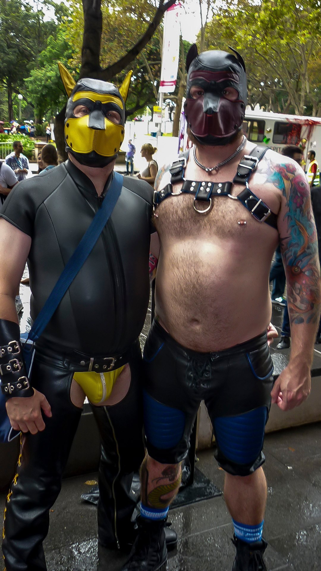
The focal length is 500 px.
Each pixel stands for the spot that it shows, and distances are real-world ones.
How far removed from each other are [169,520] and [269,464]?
93 centimetres

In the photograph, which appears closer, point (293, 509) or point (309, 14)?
point (293, 509)

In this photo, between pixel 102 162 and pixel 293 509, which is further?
pixel 293 509

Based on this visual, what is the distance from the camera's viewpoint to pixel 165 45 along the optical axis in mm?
13453

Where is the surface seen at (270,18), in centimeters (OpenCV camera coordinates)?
(233, -567, 1071)

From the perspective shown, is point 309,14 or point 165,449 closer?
point 165,449

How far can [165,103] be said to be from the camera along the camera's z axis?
37906 mm

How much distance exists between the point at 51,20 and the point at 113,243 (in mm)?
49130

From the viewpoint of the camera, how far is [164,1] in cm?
769

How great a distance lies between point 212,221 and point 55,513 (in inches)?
75.6

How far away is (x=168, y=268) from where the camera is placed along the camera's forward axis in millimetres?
2238

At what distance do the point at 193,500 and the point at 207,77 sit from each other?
2.33m

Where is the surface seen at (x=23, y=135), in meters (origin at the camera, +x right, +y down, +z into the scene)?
(-6.89, -7.51, 25.27)

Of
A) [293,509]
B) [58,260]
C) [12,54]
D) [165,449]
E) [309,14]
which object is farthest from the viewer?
[12,54]

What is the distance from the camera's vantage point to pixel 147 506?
8.20 ft

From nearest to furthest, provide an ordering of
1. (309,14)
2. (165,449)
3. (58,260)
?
(58,260), (165,449), (309,14)

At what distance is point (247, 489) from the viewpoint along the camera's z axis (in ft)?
7.56

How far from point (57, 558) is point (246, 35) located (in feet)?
53.9

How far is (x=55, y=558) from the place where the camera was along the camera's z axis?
8.34 feet

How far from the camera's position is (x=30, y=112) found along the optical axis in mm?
68562

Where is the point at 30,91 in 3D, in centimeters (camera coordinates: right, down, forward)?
(-944, -1411, 3662)

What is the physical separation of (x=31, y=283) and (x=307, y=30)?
1263cm

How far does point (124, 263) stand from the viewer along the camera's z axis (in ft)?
6.91
